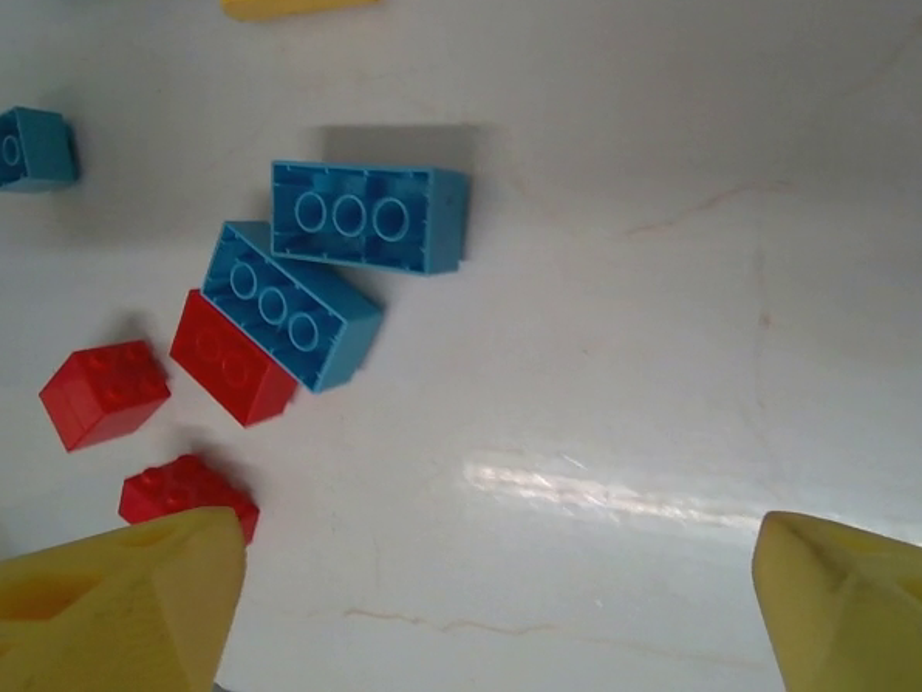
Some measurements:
**To guard the blue bricks against a sideways collision with the small blue brick @ column 34, row 147, on which side of the blue bricks should a bumper go, right or left?**
left

**Using column numbers that increase to the right, is the column of the blue bricks the smaller number compared with the small blue brick @ column 34, row 147?**
no

